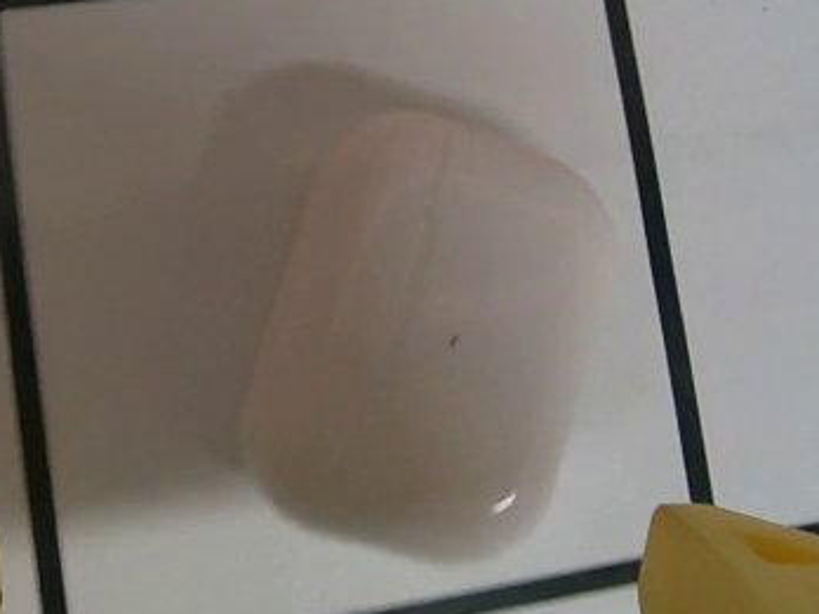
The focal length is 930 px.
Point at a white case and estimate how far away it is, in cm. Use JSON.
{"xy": [424, 335], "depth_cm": 12.7}
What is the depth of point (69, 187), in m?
0.138
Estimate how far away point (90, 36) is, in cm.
14.1
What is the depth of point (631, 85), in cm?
15.1
